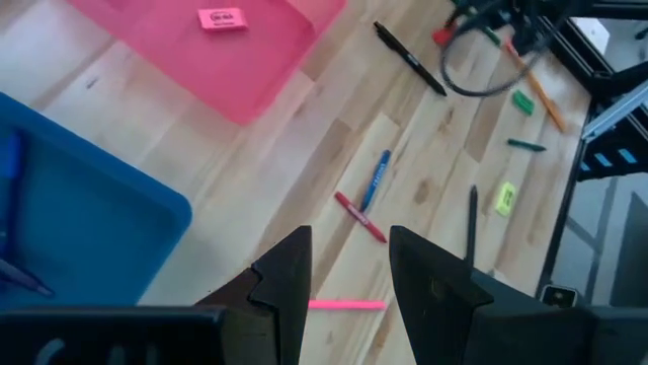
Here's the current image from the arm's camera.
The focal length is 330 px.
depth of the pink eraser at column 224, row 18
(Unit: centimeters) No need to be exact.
approximately 36 cm
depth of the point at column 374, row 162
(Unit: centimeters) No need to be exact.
approximately 41 cm
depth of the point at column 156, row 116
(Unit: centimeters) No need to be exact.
approximately 32 cm
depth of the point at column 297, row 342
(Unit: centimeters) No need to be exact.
approximately 8 cm
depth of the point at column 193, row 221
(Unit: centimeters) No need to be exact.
approximately 32 cm
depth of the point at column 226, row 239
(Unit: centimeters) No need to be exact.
approximately 33 cm
